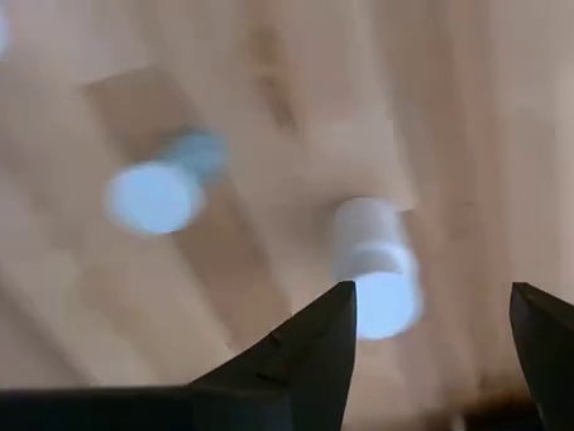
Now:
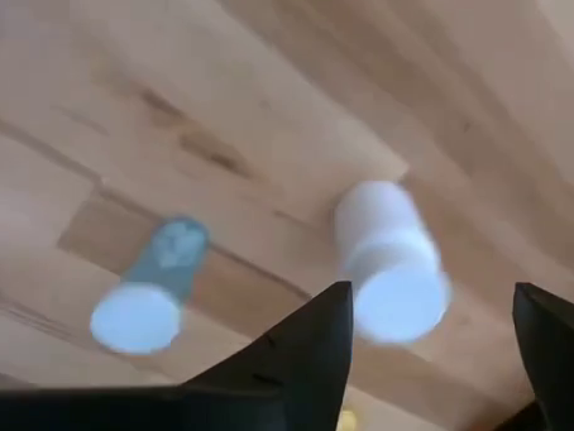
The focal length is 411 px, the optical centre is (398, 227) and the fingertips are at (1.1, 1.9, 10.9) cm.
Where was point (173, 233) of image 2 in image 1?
[197, 144]
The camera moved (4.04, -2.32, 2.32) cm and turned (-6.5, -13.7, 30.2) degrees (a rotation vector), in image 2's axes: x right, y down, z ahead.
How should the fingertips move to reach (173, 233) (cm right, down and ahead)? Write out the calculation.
In image 1: (197, 144)
Lens distortion: small
With the camera's turn undone = (197, 144) rotated by (6.5, 13.7, -30.2) degrees = (278, 187)
Shift in x = 278 - 173 = 105 px
Pixels from centre = 278 - 398 = -120 px
Depth = (focal length * move right - pixels from centre * move ahead) / shift = (411 * 4.04 - (-120) * 2.32) / 105 = (1660.44 - (-278.4)) / 105 = 1938.84 / 105 = 18.5 cm
Right of the camera = (x - centre x) * depth / focal length = (173 - 398) * 18.5 / 411 = -10.1 cm
Down from the camera = (y - centre y) * depth / focal length = (233 - 227) * 18.5 / 411 = 0.3 cm
Offset = (right, down, depth) - fingertips = (-10.1, 0.3, 18.5) - (1.1, 1.9, 10.9) = (-11.2, -1.6, 7.6) cm
Between the fingers? no
